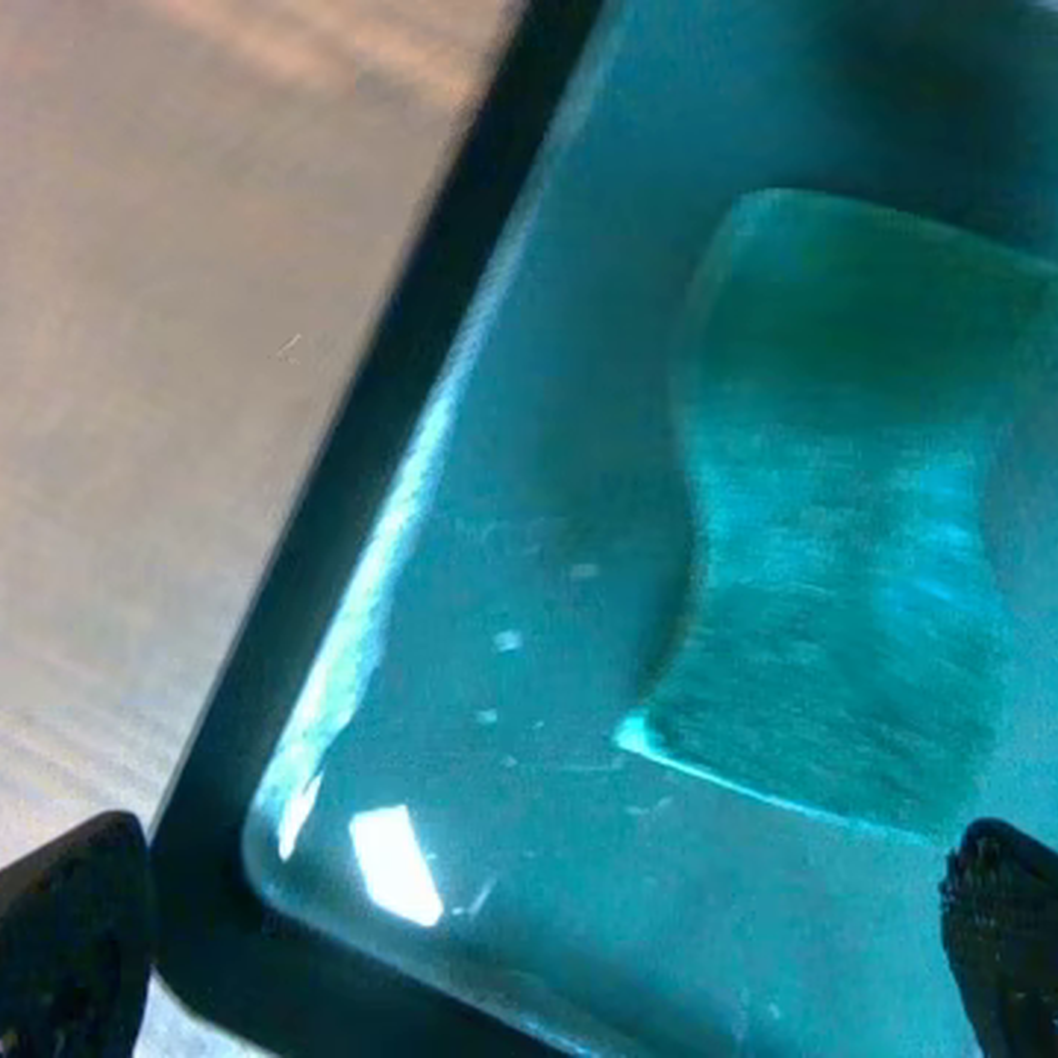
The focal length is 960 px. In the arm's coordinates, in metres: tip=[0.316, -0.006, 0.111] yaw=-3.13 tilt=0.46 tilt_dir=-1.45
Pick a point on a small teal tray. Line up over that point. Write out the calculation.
Small teal tray: pixel (483, 636)
Spot straight below the gripper: (574, 685)
Offset right in the image: about -0.021 m
Offset up in the image: about 0.010 m
Image right, in the arm's axes = (cos(yaw), sin(yaw)) = (cos(-3.13), sin(-3.13)) = (-1.000, -0.012)
Image up, in the arm's axes = (-sin(yaw), cos(yaw)) = (0.012, -1.000)
Move = offset right * image right + offset up * image up = -0.021 * (-1.000, -0.012) + 0.010 * (0.012, -1.000) = (0.021, -0.010) m
Target = tip + move = (0.316, -0.006) + (0.021, -0.010) = (0.337, -0.016) m
Length of the move = sqrt(0.021^2 + (-0.010)^2) = 0.023 m
Already lined up (within 0.02 m)? 0.023 >= 0.02, so no
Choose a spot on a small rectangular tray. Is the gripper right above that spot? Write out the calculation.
Small rectangular tray: pixel (483, 733)
Spot straight below the gripper: (574, 685)
Offset right in the image: about -0.021 m
Offset up in the image: about -0.011 m
Image right, in the arm's axes = (cos(yaw), sin(yaw)) = (cos(-3.13), sin(-3.13)) = (-1.000, -0.012)
Image up, in the arm's axes = (-sin(yaw), cos(yaw)) = (0.012, -1.000)
Move = offset right * image right + offset up * image up = -0.021 * (-1.000, -0.012) + (-0.011) * (0.012, -1.000) = (0.021, 0.011) m
Target = tip + move = (0.316, -0.006) + (0.021, 0.011) = (0.337, 0.005) m
Length of the move = sqrt(0.021^2 + 0.011^2) = 0.024 m
Lined up (within 0.02 m)? 0.024 >= 0.02, so no
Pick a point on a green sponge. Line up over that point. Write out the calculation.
Green sponge: pixel (839, 559)
Spot straight below the gripper: (574, 685)
Offset right in the image: about 0.049 m
Offset up in the image: about 0.029 m
Image right, in the arm's axes = (cos(yaw), sin(yaw)) = (cos(-3.13), sin(-3.13)) = (-1.000, -0.012)
Image up, in the arm's axes = (-sin(yaw), cos(yaw)) = (0.012, -1.000)
Move = offset right * image right + offset up * image up = 0.049 * (-1.000, -0.012) + 0.029 * (0.012, -1.000) = (-0.049, -0.030) m
Target = tip + move = (0.316, -0.006) + (-0.049, -0.030) = (0.267, -0.036) m
Length of the move = sqrt((-0.049)^2 + (-0.030)^2) = 0.057 m
Already lined up (within 0.02 m)? 0.057 >= 0.02, so no
